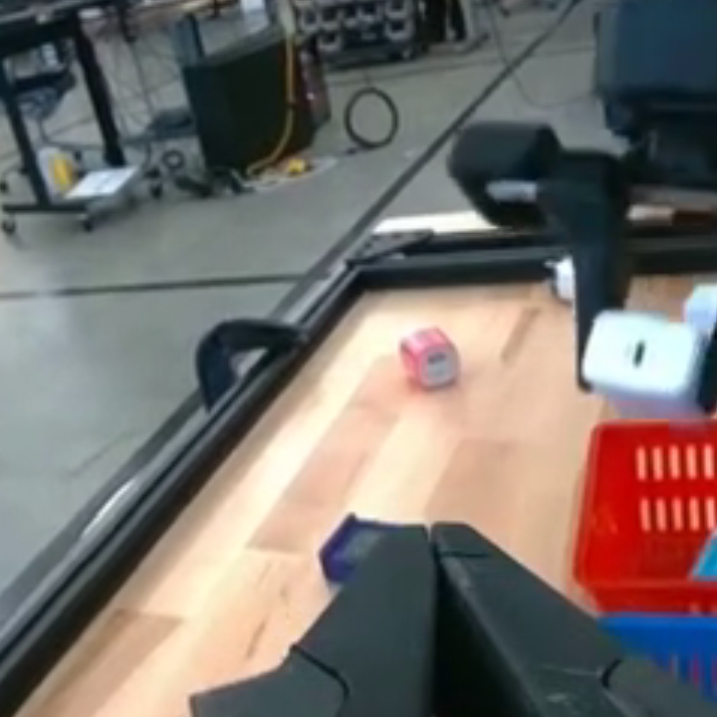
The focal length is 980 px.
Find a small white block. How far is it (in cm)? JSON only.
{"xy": [643, 347], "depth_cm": 35.6}
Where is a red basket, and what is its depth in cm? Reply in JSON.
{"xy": [682, 477], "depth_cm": 43.0}
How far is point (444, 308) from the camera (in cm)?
73.4
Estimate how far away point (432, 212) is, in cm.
351.1
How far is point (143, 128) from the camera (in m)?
4.74
